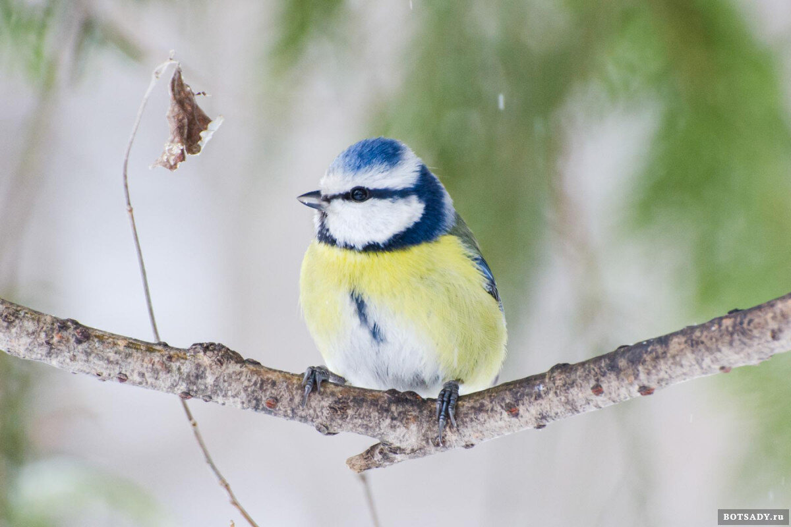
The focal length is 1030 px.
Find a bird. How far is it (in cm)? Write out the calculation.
Location: (397, 282)
Opposite edges: (349, 147), (439, 443)
Size in the image = sqrt((439 - 349)^2 + (443 - 147)^2) = 309 px
Physical size ≈ 7.4 cm
Depth = focal length * physical size / size in the image = 1030 * 7.4 / 309 = 24.7 cm
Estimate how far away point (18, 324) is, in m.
0.193
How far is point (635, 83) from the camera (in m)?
0.208
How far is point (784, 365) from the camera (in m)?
0.194
